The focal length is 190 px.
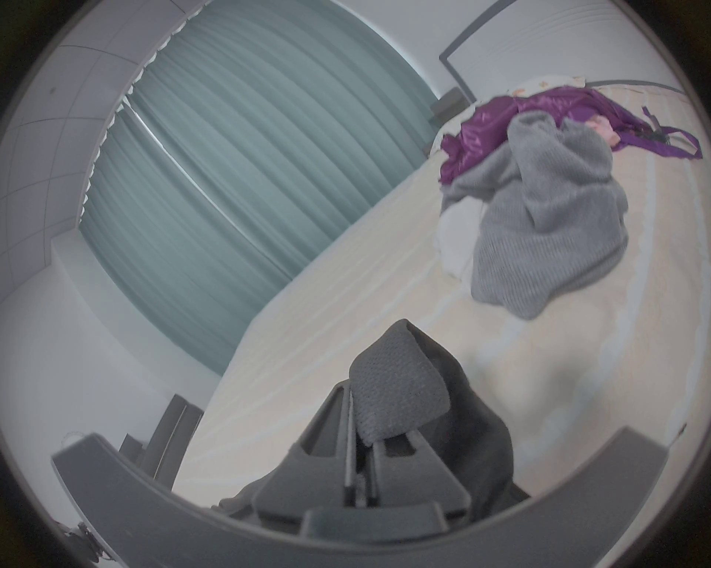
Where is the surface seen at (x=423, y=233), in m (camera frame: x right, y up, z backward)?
(0.132, 0.095, -0.348)

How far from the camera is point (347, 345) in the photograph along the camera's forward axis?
27.4cm

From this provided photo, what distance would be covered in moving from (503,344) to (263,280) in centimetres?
156.8

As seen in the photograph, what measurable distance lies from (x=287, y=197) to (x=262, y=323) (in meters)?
0.84

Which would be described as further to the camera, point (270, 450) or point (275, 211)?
point (275, 211)

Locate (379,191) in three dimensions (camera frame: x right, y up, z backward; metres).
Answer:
(0.172, 0.643, -1.255)

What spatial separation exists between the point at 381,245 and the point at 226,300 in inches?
63.09

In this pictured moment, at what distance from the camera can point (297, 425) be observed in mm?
215

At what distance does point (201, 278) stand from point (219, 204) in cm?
67.9

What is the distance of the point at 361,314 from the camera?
12.16 inches

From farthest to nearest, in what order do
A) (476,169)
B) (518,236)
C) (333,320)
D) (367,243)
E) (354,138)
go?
(354,138)
(367,243)
(333,320)
(476,169)
(518,236)

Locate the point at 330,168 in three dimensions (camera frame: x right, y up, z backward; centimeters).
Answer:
(-15.7, 76.6, -115.1)

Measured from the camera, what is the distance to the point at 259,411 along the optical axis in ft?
1.00

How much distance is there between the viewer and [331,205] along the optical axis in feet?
4.08

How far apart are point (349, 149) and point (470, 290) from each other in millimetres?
1308

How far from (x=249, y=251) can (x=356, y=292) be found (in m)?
1.27

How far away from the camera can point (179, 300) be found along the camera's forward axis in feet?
4.75

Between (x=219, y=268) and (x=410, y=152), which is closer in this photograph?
(x=410, y=152)

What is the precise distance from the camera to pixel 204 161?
3.204 ft

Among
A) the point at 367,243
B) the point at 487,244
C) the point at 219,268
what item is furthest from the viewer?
the point at 219,268

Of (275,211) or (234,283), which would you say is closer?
(275,211)

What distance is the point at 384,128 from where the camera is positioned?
3.604ft

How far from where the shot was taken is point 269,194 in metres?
1.16
